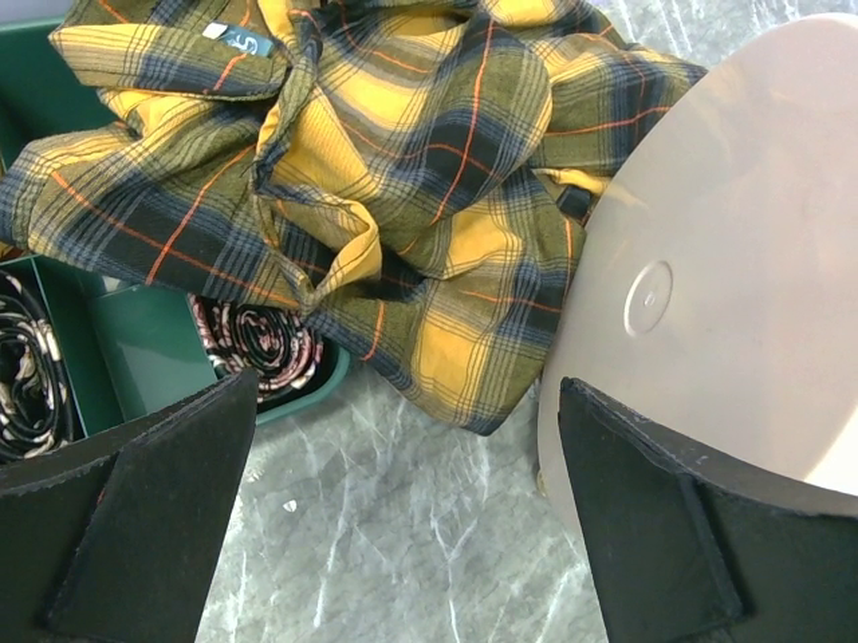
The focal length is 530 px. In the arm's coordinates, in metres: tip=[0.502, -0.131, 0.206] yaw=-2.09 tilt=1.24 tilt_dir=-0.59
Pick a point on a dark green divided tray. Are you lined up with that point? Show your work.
Dark green divided tray: at (129, 340)
Where the gripper would land, going straight down: (352, 454)
Offset right in the picture ~ -0.136 m
Offset up in the picture ~ 0.059 m
Picture right, in the arm's axes = (cos(yaw), sin(yaw)) = (cos(-2.09), sin(-2.09)) = (-0.496, -0.868)
Picture up, in the arm's axes = (-sin(yaw), cos(yaw)) = (0.868, -0.496)
Move = offset right * picture right + offset up * picture up = -0.136 * (-0.496, -0.868) + 0.059 * (0.868, -0.496) = (0.119, 0.089) m
Target = tip + move = (0.502, -0.131) + (0.119, 0.089) = (0.621, -0.042) m
Distance to move = sqrt(0.119**2 + 0.089**2) = 0.149 m
Lined up (within 0.02 m)? 0.149 >= 0.02, so no
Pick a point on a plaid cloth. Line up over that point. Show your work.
Plaid cloth: at (389, 177)
Where the gripper would land, going straight down: (352, 454)
Offset right in the picture ~ -0.001 m
Offset up in the picture ~ 0.115 m
Picture right, in the arm's axes = (cos(yaw), sin(yaw)) = (cos(-2.09), sin(-2.09)) = (-0.496, -0.868)
Picture up, in the arm's axes = (-sin(yaw), cos(yaw)) = (0.868, -0.496)
Move = offset right * picture right + offset up * picture up = -0.001 * (-0.496, -0.868) + 0.115 * (0.868, -0.496) = (0.100, -0.056) m
Target = tip + move = (0.502, -0.131) + (0.100, -0.056) = (0.602, -0.187) m
Distance to move = sqrt(0.100**2 + (-0.056)**2) = 0.115 m
Lined up already (within 0.02 m)? 0.115 >= 0.02, so no
